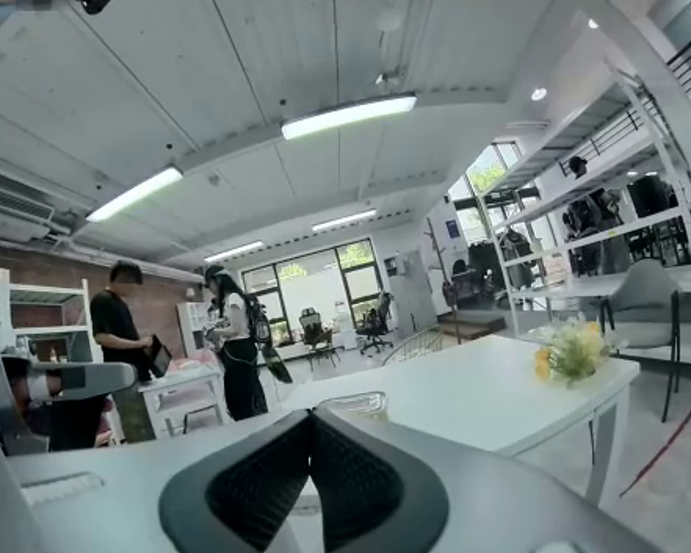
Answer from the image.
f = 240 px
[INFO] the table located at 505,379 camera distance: 0.509 m
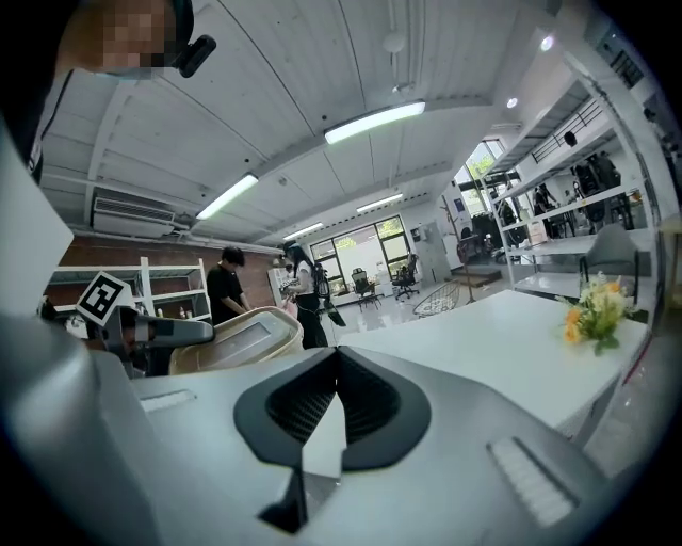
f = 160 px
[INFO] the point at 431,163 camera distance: 2.981 m
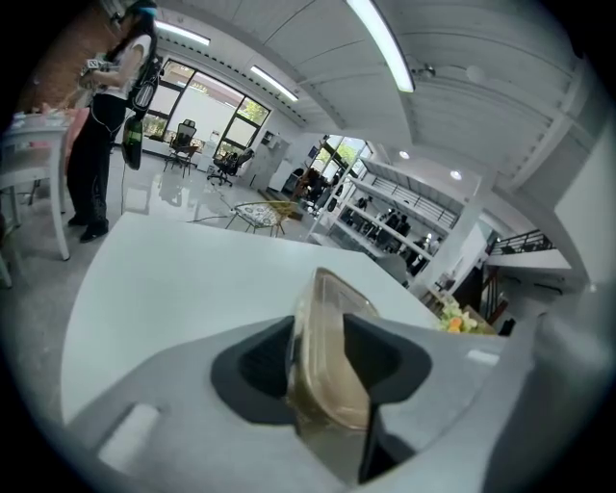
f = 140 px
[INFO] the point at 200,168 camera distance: 3.022 m
